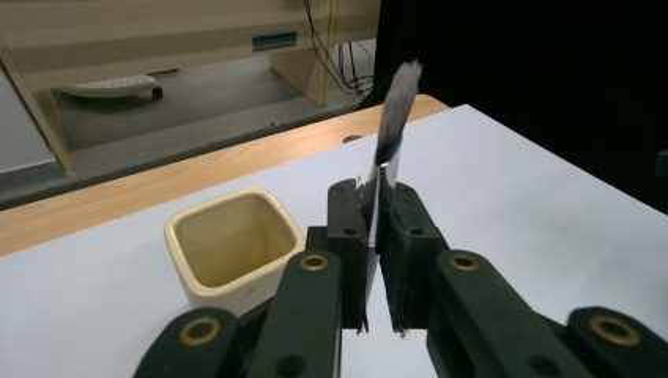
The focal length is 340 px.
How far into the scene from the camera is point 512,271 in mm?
365

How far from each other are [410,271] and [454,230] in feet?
1.141

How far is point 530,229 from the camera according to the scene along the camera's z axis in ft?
1.367

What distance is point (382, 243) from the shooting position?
0.313ft

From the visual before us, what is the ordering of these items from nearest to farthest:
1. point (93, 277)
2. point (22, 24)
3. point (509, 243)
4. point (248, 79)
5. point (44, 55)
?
point (93, 277)
point (509, 243)
point (22, 24)
point (44, 55)
point (248, 79)

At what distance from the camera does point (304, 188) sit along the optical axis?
1.425 feet

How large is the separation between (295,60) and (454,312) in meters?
1.997

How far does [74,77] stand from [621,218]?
150.5cm

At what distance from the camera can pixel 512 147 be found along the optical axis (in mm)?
557

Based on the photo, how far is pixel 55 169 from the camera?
1262mm

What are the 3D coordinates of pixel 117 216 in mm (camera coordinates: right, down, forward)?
(-255, 32, 399)

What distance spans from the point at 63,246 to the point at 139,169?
3.727ft

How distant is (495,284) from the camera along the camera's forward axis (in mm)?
64

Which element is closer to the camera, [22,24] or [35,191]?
[22,24]

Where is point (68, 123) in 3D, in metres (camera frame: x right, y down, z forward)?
(-1.200, -0.296, 1.529)

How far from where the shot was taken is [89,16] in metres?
1.082

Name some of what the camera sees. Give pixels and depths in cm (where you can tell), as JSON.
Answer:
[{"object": "thin brush", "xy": [394, 101]}, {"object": "cup", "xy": [233, 243], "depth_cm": 28.9}]

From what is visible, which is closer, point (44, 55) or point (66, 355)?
point (66, 355)
